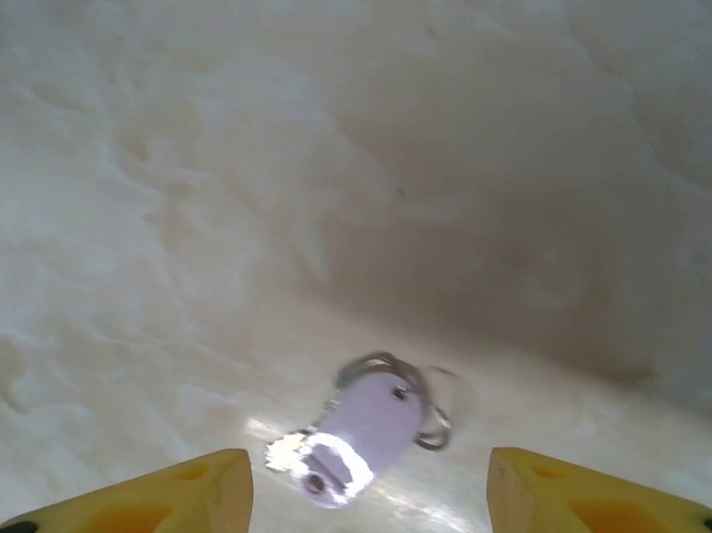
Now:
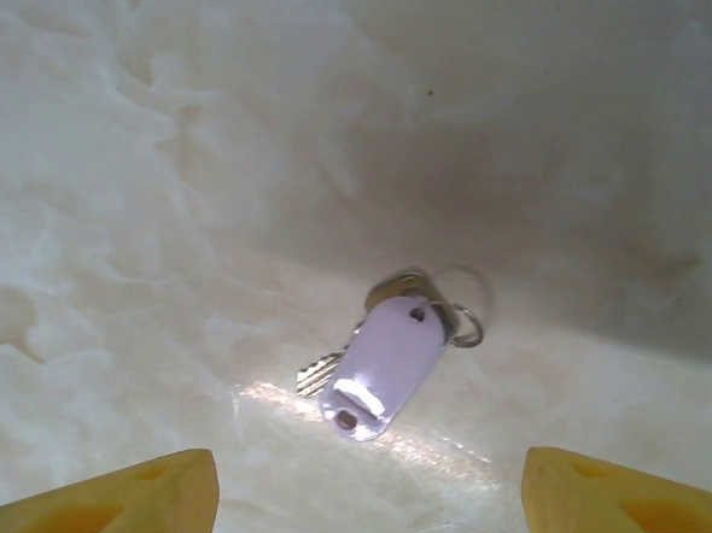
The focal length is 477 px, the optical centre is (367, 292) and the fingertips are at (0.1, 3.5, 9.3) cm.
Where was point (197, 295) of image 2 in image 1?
[173, 361]
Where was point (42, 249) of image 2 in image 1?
[33, 303]
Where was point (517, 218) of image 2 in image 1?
[481, 318]
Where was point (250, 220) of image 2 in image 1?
[227, 294]
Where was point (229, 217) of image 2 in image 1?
[209, 290]
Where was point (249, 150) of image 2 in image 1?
[231, 229]
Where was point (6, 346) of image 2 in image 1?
out of view
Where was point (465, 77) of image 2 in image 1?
[434, 181]
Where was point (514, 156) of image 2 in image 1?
[479, 258]
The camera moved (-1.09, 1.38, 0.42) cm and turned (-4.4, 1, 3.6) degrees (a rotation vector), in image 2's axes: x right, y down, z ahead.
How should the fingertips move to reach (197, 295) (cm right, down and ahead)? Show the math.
Match in image 1: (173, 361)
Lens distortion: small
Without the rotation = (173, 361) rotated by (4.4, -1, -3.6) degrees = (169, 337)
Disparity in y = 337 - 295 = 42 px
Pixels from centre = 337 - 292 = 45 px
Depth = (focal length × move down - pixels from centre × move ahead) / disparity = (477 × 1.38 - 45 × 0.42) / 42 = (658.26 - 18.9) / 42 = 639.36 / 42 = 15.2 cm
Right of the camera = (x - centre x) × depth / focal length = (197 - 367) × 15.2 / 477 = -5.4 cm
Down from the camera = (y - centre y) × depth / focal length = (295 - 292) × 15.2 / 477 = 0.1 cm
From the fingertips = (right, down, depth) - fingertips = (-5.4, 0.1, 15.2) - (0.1, 3.5, 9.3) = (-5.5, -3.4, 5.9) cm
Between the fingers? no
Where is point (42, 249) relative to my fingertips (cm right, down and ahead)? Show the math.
Match in image 1: (33, 303)
Lens distortion: small
Without the rotation = (33, 303) rotated by (4.4, -1, -3.6) degrees = (21, 288)
Disparity in y = 288 - 249 = 39 px
Pixels from centre = 288 - 292 = -4 px
Depth = (focal length × move down - pixels from centre × move ahead) / disparity = (477 × 1.38 - (-4) × 0.42) / 39 = (658.26 - (-1.68)) / 39 = 659.94 / 39 = 16.9 cm
Right of the camera ≈ -11.7 cm
Down from the camera ≈ -1.6 cm
From the fingertips = (right, down, depth) - fingertips = (-11.7, -1.6, 16.9) - (0.1, 3.5, 9.3) = (-11.8, -5.1, 7.6) cm
Between the fingers? no
